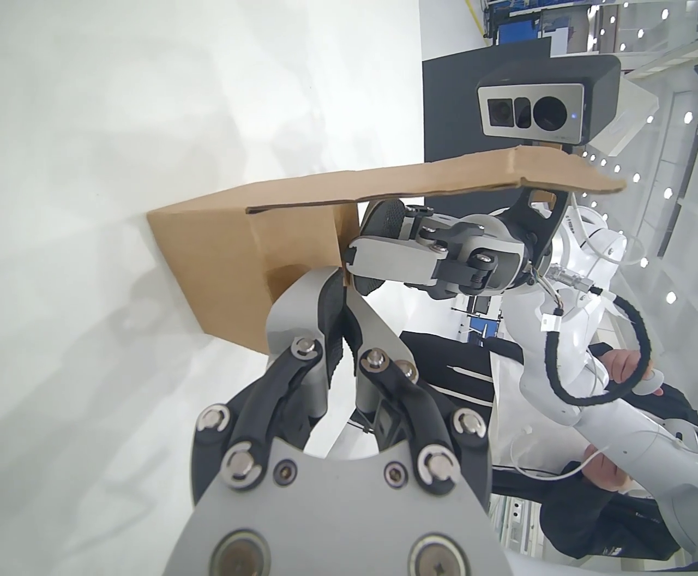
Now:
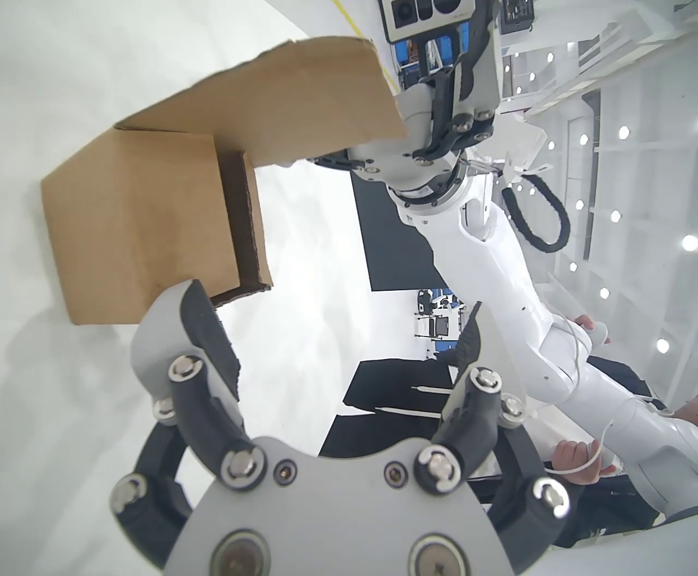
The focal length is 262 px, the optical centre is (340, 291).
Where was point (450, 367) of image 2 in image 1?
[491, 353]
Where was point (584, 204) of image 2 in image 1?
[673, 194]
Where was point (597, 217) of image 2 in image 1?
[684, 211]
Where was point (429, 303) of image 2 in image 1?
hidden
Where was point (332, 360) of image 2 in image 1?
hidden
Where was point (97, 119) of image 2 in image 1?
[138, 22]
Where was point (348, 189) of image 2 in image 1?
[420, 139]
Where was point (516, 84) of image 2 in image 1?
[621, 40]
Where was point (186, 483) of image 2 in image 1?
hidden
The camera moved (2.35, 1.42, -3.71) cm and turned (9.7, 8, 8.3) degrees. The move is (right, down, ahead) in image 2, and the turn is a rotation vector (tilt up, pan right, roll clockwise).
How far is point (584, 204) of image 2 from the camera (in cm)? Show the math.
Same point in image 1: (673, 194)
Lens distortion: too large to triangulate
Depth: about 539.0 cm
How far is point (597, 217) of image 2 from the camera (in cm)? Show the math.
Same point in image 1: (684, 211)
Lens distortion: too large to triangulate
Depth: about 516.2 cm
